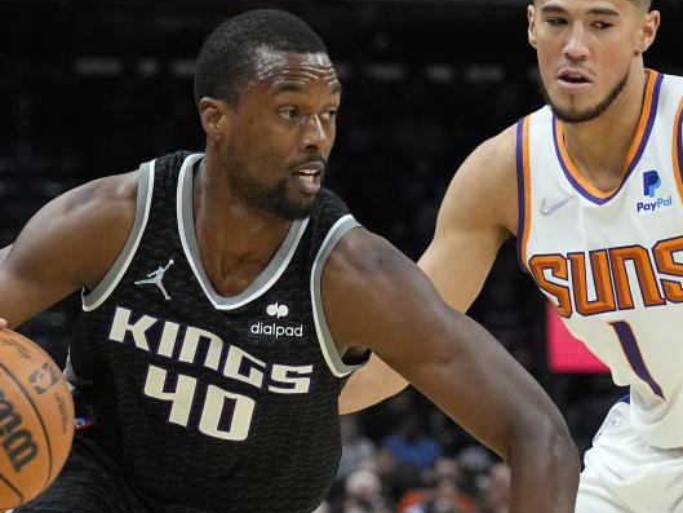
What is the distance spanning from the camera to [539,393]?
3.48 meters

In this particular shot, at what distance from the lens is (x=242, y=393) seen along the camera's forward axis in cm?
386

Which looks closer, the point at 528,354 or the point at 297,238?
the point at 297,238

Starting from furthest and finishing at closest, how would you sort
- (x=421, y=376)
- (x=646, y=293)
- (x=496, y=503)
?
(x=496, y=503)
(x=646, y=293)
(x=421, y=376)

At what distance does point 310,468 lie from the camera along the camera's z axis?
4.01 m

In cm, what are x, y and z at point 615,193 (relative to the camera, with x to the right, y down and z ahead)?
(71, -16, 432)

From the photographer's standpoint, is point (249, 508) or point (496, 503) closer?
point (249, 508)

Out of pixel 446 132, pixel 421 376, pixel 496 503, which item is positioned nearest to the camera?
pixel 421 376

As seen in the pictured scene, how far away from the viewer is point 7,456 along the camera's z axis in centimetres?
344

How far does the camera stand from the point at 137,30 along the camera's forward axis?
20.6 metres

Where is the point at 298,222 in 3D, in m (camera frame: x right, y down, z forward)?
(-0.10, -0.08, 3.91)

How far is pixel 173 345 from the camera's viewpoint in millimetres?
3859

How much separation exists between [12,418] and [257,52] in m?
0.98

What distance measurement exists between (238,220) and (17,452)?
0.78m

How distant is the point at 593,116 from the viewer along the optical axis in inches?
170

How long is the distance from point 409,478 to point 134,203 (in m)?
10.2

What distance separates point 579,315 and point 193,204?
1.08m

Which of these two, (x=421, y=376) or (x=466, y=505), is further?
(x=466, y=505)

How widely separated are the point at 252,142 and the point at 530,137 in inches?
40.7

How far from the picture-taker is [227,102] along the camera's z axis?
3.82 metres

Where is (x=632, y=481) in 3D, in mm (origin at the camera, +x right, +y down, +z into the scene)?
(749, 579, 4300)

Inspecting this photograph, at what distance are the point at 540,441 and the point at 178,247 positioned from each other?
1014mm

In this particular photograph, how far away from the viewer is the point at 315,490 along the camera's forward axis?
405 cm
